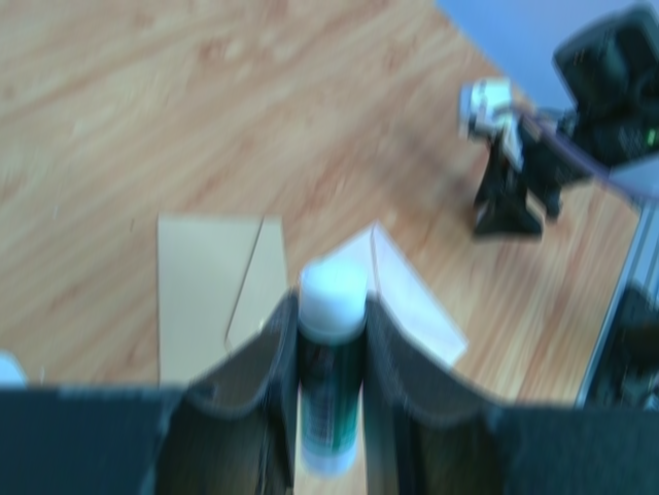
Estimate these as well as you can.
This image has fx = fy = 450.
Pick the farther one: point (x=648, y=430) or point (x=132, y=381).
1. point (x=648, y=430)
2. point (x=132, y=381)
2
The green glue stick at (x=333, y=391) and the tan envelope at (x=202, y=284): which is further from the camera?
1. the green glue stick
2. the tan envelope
2
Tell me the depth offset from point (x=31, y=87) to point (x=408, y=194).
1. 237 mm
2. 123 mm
2
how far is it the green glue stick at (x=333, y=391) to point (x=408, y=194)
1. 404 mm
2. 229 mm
1
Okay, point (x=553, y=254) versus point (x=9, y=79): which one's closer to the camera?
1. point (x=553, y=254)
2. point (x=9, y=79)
2
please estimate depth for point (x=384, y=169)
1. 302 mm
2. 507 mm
2
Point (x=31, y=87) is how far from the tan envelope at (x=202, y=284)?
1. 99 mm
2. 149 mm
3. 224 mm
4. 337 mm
3
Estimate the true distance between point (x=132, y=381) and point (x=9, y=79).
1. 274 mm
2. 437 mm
1
